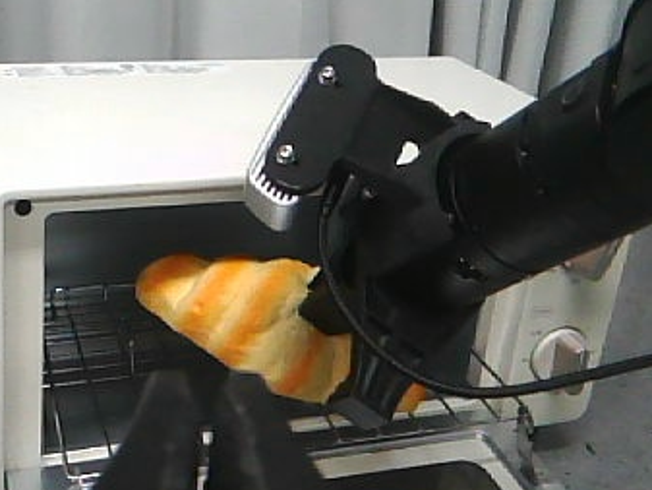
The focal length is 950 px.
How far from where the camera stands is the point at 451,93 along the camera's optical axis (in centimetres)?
61.7

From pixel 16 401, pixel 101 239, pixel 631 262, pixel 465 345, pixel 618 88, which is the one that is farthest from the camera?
pixel 631 262

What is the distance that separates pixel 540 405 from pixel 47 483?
288 millimetres

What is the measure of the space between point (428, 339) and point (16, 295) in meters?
0.191

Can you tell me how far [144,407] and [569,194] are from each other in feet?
0.804

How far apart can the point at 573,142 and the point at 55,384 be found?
350 mm

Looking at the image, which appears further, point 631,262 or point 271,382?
point 631,262

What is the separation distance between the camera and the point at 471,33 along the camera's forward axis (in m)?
0.830

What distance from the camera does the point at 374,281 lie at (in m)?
0.370

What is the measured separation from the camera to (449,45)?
832 mm

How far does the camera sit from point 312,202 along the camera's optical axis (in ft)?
1.144

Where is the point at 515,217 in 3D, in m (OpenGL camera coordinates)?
(0.064, 0.010, -0.339)

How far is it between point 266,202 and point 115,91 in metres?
0.232

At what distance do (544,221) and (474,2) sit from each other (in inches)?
20.71

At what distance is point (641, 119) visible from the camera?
11.20 inches

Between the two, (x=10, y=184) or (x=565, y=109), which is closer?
(x=565, y=109)

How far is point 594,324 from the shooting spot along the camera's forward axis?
1.902 ft

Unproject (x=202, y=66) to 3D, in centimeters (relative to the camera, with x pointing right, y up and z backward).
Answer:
(-8.0, 11.6, -61.1)

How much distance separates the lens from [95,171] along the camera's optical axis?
0.427 metres

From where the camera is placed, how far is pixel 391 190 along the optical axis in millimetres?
352

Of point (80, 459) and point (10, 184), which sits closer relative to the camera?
point (10, 184)

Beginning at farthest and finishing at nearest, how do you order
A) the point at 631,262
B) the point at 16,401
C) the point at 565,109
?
the point at 631,262 → the point at 16,401 → the point at 565,109

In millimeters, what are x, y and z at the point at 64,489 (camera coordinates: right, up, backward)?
(-130, -121, -473)
